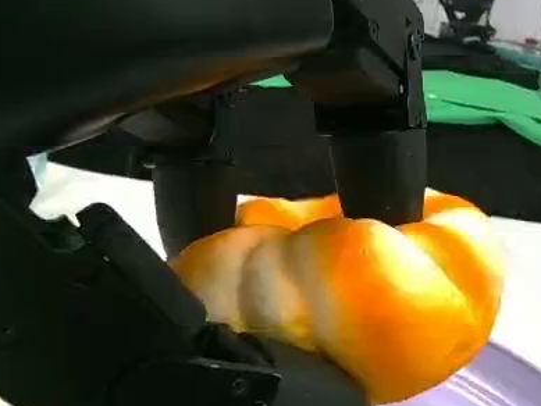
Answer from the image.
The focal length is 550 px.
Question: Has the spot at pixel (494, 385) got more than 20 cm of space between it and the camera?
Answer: Yep

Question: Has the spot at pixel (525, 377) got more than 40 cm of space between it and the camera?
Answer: Nope

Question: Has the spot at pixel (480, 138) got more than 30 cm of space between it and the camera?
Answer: Yep

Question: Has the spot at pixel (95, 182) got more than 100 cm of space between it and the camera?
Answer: Nope

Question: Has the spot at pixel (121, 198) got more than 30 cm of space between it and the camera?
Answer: Yep

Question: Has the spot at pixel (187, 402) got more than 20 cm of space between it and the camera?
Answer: Nope

